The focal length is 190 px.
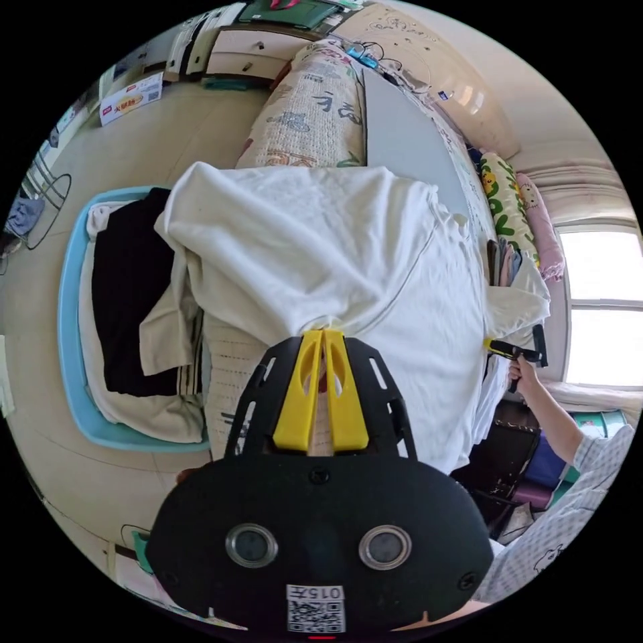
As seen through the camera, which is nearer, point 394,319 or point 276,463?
point 276,463

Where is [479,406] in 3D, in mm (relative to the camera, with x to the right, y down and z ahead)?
(475, 238, 428)

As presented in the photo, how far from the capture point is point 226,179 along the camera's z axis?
5.17 inches

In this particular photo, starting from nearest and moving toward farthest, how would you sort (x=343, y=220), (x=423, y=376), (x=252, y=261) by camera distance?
(x=252, y=261)
(x=343, y=220)
(x=423, y=376)

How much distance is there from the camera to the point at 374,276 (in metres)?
0.193

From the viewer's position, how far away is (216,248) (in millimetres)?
133

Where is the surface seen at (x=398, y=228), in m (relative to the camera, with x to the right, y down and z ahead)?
(0.094, -0.128, 0.211)

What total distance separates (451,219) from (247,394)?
0.448 m

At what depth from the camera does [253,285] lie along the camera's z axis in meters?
0.137

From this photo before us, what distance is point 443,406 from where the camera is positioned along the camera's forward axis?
28.2cm

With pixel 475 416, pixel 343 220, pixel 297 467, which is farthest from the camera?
pixel 475 416

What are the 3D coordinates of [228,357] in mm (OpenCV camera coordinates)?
(-84, 25, 151)

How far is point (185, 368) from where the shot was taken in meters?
0.277

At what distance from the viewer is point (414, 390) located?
0.771 feet

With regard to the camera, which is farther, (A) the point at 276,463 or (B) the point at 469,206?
(B) the point at 469,206

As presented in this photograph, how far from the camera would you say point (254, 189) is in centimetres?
14.2

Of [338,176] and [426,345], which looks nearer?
[338,176]

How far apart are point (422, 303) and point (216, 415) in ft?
0.928

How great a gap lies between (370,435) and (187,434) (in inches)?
14.95

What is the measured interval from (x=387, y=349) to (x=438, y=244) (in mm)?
217

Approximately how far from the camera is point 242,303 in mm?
144

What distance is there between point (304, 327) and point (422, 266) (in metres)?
0.201

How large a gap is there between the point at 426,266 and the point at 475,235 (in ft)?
1.359
